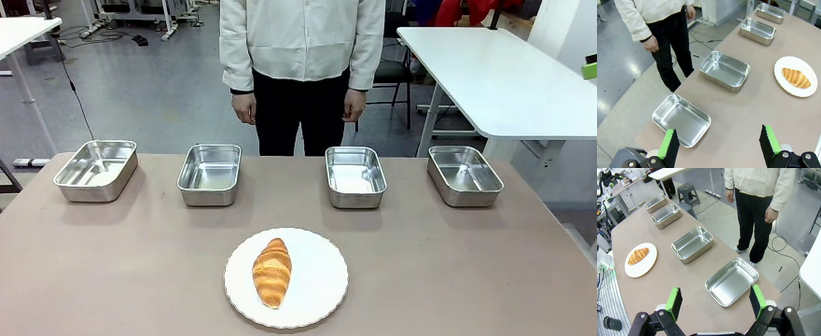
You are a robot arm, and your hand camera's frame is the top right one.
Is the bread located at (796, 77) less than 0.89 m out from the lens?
yes
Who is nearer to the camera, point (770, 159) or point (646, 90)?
point (770, 159)
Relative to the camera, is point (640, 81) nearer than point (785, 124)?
no
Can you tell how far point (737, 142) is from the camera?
roughly 0.467 m
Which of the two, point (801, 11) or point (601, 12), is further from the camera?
point (601, 12)
